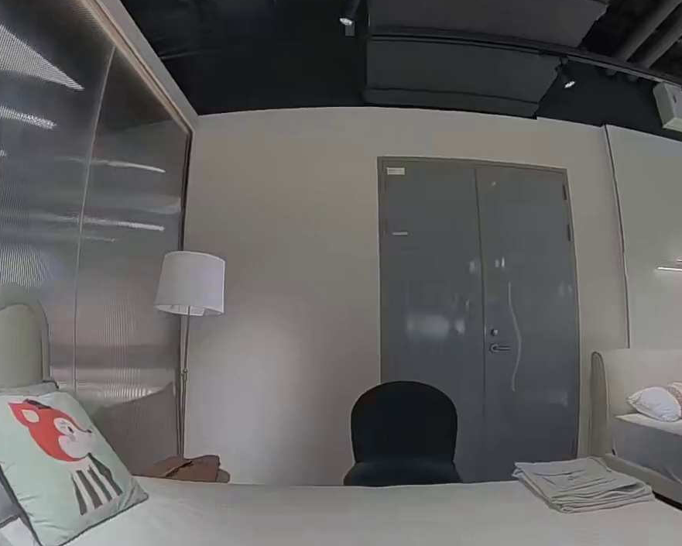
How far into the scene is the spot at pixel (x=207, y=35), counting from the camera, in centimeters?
339.2 centimeters.
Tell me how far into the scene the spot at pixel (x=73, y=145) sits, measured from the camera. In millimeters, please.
Depth: 1719 millimeters.
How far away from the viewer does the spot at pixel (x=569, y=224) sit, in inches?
The depth is 117.9 inches.
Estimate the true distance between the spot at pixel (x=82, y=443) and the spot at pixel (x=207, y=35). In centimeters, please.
Close to 352.7 centimeters.
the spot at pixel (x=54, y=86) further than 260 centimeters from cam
no
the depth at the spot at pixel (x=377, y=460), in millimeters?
1766 millimeters or so.
